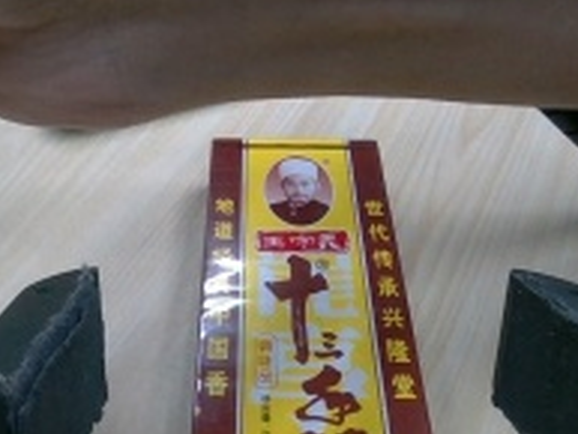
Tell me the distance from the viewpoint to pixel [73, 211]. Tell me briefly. Relative to the camera, pixel [73, 211] sits at a depth of 23.6cm.
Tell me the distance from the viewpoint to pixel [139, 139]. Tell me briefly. Relative to the camera, pixel [139, 139] sits at a depth of 26.6cm.
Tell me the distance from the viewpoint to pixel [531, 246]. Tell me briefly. Relative to the camera, pixel [531, 246] sits at a depth of 23.8cm.
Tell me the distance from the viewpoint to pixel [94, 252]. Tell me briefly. Relative to the camera, pixel [94, 252] sits at a depth of 22.2cm.
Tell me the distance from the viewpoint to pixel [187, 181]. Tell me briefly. Relative to the camera, pixel [187, 181] sits at a depth of 25.1cm.
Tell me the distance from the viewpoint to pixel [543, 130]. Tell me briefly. Relative to the camera, pixel [543, 130] sits at a depth of 28.8cm.
